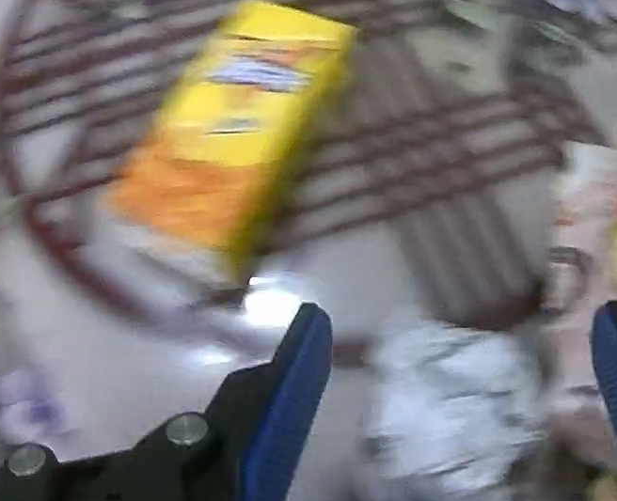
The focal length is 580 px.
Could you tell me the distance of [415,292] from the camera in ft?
0.813

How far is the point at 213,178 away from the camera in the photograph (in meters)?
0.232

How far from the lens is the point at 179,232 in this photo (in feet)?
0.729

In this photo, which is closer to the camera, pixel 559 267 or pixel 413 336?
pixel 413 336

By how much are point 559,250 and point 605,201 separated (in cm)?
3.0

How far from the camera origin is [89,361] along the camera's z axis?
24.1cm

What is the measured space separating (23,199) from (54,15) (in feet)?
0.450

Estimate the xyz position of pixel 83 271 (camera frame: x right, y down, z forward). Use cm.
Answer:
(-10.7, 1.2, 25.8)

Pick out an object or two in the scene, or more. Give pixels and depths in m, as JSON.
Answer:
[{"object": "crumpled white wrapper", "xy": [453, 424], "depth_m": 0.181}]

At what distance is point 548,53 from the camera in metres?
0.305

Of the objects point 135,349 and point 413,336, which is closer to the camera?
point 413,336

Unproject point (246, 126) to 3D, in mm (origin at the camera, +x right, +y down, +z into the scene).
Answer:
(-27, -52, 243)

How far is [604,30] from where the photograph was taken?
0.312 metres

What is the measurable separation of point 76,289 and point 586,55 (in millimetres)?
309

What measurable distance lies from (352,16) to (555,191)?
0.157 m

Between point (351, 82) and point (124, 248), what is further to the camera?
point (351, 82)

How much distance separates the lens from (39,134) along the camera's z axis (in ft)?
0.960

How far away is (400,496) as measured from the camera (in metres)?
0.212
